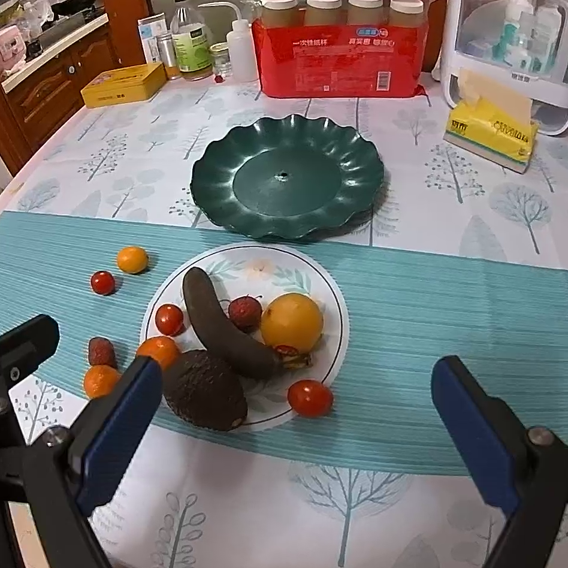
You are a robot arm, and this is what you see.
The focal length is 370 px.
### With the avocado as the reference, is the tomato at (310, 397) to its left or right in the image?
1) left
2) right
2) right

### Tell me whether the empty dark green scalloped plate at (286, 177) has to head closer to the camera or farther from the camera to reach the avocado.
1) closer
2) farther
1) closer

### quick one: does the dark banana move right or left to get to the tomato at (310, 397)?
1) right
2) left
1) right

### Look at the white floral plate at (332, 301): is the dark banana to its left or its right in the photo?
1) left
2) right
1) left

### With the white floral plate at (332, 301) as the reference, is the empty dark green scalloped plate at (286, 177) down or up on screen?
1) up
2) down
1) up

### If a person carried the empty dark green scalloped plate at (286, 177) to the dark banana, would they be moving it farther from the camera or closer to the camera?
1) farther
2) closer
2) closer

